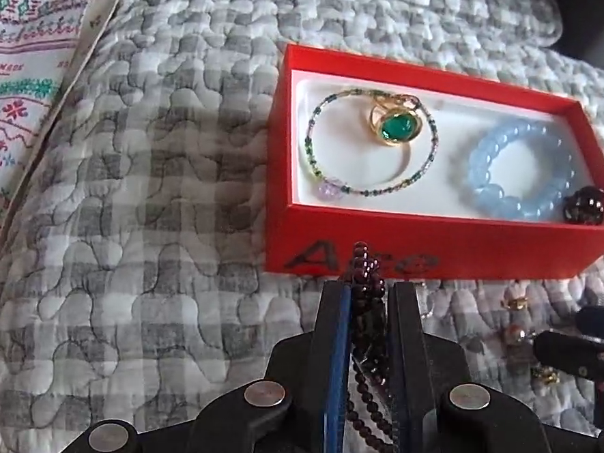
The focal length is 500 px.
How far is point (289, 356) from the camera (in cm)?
9.4
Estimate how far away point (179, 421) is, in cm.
16.8
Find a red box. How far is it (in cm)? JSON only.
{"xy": [307, 240], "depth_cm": 20.2}
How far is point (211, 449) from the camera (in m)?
0.063
